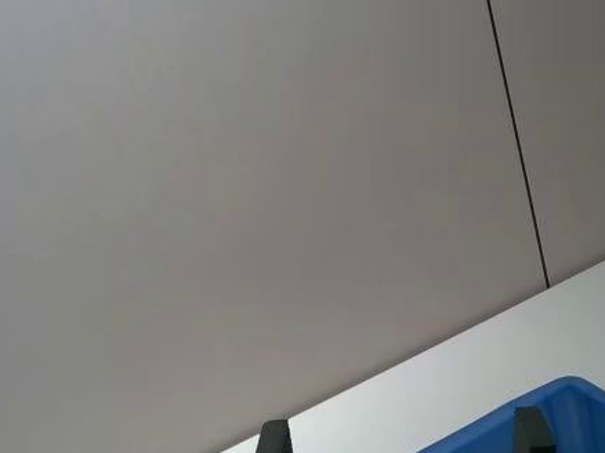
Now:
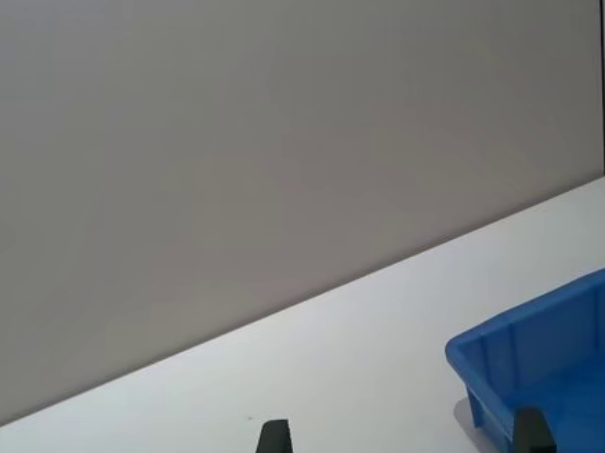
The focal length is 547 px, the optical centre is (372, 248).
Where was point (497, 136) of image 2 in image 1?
[429, 256]
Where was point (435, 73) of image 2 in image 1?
[356, 198]
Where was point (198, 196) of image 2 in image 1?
[107, 337]
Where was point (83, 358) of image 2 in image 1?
out of view
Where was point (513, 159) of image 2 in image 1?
[448, 278]
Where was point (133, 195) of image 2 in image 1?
[34, 339]
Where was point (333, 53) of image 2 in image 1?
[248, 184]
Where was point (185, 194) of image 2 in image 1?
[93, 335]
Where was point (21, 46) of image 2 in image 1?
out of view
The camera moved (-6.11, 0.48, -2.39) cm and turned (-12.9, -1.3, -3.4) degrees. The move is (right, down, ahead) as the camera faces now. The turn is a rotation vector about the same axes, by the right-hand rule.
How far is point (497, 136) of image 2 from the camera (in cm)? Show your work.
Same point in image 1: (429, 256)
Lens distortion: small
Corrected for the turn = (429, 256) rotated by (12.9, 1.3, 3.4) degrees = (446, 135)
Disparity in x = 446 − 497 = -51 px
Pixels from centre = 446 − 372 = 74 px
Depth = (focal length × move right − pixels from centre × move ahead) ÷ disparity = (547 × (-6.11) − 74 × (-2.39)) ÷ (-51) = (-3342.17 − (-176.86)) ÷ (-51) = -3165.31 ÷ (-51) = 62.1 cm
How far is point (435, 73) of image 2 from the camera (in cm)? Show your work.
Same point in image 1: (356, 198)
Lens distortion: small
Corrected for the turn = (356, 198) rotated by (12.9, 1.3, 3.4) degrees = (375, 69)
Disparity in x = 375 − 435 = -60 px
Pixels from centre = 375 − 372 = 3 px
Depth = (focal length × move right − pixels from centre × move ahead) ÷ disparity = (547 × (-6.11) − 3 × (-2.39)) ÷ (-60) = (-3342.17 − (-7.17)) ÷ (-60) = -3335 ÷ (-60) = 55.6 cm
